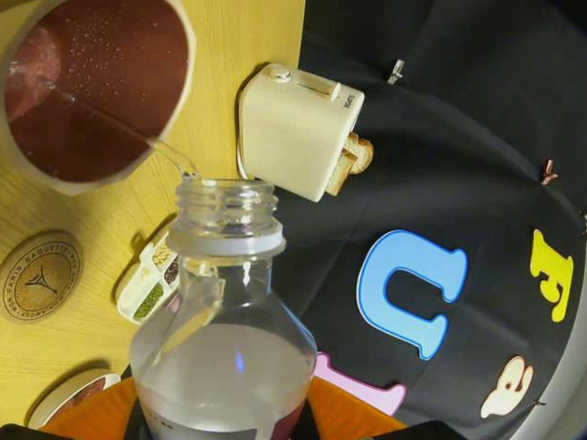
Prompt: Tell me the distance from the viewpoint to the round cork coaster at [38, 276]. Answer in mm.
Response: about 177 millimeters

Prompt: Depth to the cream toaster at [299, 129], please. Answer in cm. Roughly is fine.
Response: about 39 centimeters

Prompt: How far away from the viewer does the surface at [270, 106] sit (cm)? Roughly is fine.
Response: about 39 centimeters

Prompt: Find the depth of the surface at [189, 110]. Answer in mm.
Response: about 316 millimeters

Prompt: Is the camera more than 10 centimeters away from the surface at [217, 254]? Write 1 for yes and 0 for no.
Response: 0

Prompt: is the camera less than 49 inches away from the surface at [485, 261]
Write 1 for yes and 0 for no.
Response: 1

